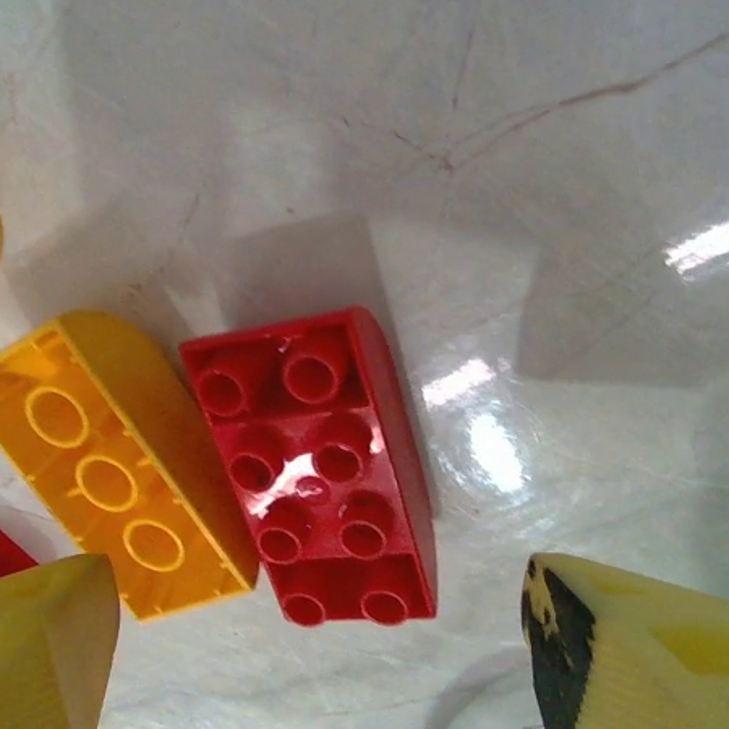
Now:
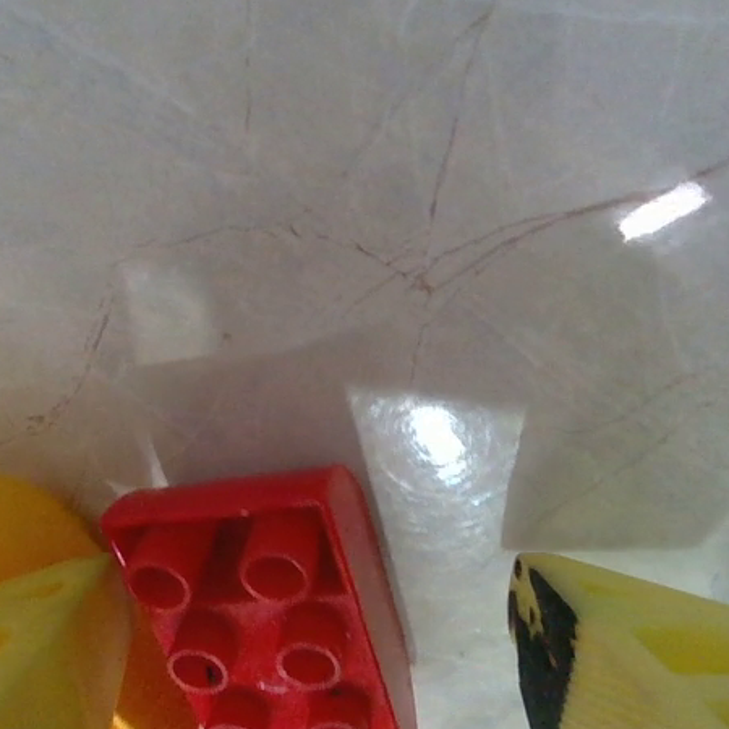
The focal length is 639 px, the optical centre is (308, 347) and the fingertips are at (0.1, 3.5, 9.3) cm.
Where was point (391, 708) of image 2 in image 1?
[409, 522]
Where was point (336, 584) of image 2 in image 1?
[361, 396]
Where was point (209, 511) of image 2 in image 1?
[263, 335]
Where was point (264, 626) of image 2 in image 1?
[304, 436]
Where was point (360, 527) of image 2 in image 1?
[385, 371]
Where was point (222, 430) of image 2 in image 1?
[282, 294]
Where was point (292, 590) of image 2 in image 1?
[324, 388]
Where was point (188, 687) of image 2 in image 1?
[243, 489]
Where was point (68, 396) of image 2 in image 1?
[162, 265]
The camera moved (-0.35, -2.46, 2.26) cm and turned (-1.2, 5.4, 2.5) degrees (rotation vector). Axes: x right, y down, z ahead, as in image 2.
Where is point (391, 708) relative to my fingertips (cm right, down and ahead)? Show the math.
In image 1: (409, 522)
Lens distortion: small
With the camera's turn undone = (409, 522) rotated by (1.2, -5.4, -2.5) degrees = (355, 503)
Parallax in y = 503 − 708 = -205 px
Pixels from centre = 503 − 347 = 156 px
Depth = (focal length × move down − pixels from centre × move ahead) ÷ parallax = (639 × (-2.46) − 156 × 2.26) ÷ (-205) = (-1571.94 − 352.56) ÷ (-205) = -1924.5 ÷ (-205) = 9.4 cm
Right of the camera = (x − centre x) × depth ÷ focal length = (391 − 308) × 9.4 ÷ 639 = 1.2 cm
Down from the camera = (y − centre y) × depth ÷ focal length = (708 − 347) × 9.4 ÷ 639 = 5.3 cm
Offset = (right, down, depth) − fingertips = (1.2, 5.3, 9.4) − (0.1, 3.5, 9.3) = (1.1, 1.8, 0.1) cm
Between the fingers? maybe
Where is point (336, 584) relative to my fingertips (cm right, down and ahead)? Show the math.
In image 1: (361, 396)
Lens distortion: small
With the camera's turn undone = (361, 396) rotated by (1.2, -5.4, -2.5) degrees = (302, 381)
Parallax in y = 381 − 584 = -203 px
Pixels from centre = 381 − 347 = 34 px
Depth = (focal length × move down − pixels from centre × move ahead) ÷ parallax = (639 × (-2.46) − 34 × 2.26) ÷ (-203) = (-1571.94 − 76.84) ÷ (-203) = -1648.78 ÷ (-203) = 8.1 cm
Right of the camera = (x − centre x) × depth ÷ focal length = (336 − 308) × 8.1 ÷ 639 = 0.4 cm
Down from the camera = (y − centre y) × depth ÷ focal length = (584 − 347) × 8.1 ÷ 639 = 3.0 cm
Offset = (right, down, depth) − fingertips = (0.4, 3.0, 8.1) − (0.1, 3.5, 9.3) = (0.3, -0.5, -1.2) cm
Between the fingers? yes
